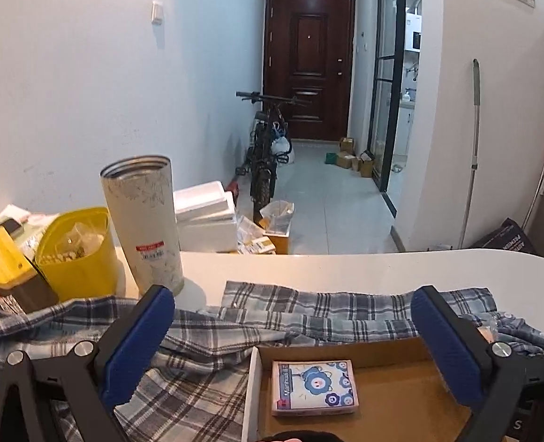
sensor-to-point (224, 87) distance (feet): 7
sensor-to-point (167, 65) distance (feet): 4
sensor-to-point (352, 75) distance (feet): 11
sensor-to-point (377, 174) distance (feet): 9
sensor-to-point (478, 164) distance (feet): 4
foreground pick, point (475, 280) vs point (410, 356): point (410, 356)
distance between point (352, 75) and point (478, 164) (feet): 9
